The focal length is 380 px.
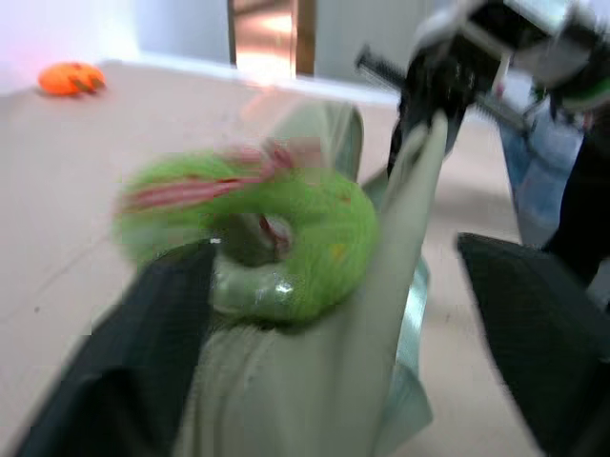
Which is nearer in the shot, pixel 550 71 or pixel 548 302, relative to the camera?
pixel 548 302

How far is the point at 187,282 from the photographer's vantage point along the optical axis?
7.6 centimetres

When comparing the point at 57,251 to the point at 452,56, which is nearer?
the point at 452,56

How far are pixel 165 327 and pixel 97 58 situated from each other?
882mm

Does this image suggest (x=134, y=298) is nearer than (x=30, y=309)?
Yes

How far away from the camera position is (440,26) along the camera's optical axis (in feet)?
0.72

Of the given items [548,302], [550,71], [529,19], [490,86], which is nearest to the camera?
[548,302]

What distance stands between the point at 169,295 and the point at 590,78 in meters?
0.34

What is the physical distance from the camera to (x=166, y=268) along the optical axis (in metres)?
0.08

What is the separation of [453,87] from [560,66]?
0.13 meters

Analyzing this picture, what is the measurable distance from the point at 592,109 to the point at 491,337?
313 mm

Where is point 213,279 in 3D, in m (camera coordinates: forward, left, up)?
(0.097, 0.025, -0.013)

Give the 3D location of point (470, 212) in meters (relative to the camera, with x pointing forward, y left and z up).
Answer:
(0.392, -0.169, 0.016)

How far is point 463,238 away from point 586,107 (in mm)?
287

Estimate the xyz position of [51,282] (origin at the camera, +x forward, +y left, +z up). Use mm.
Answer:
(292, 204, -43)

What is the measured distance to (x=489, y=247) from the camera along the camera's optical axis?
3.58 inches

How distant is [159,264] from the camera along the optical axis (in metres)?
0.08

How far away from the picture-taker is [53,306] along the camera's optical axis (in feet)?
0.90

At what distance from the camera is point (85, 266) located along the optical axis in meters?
0.31

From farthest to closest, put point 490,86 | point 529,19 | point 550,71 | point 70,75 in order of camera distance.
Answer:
point 70,75 > point 550,71 > point 490,86 > point 529,19

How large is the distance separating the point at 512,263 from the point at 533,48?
0.17 metres

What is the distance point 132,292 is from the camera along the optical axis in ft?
0.23

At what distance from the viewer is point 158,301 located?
67 millimetres
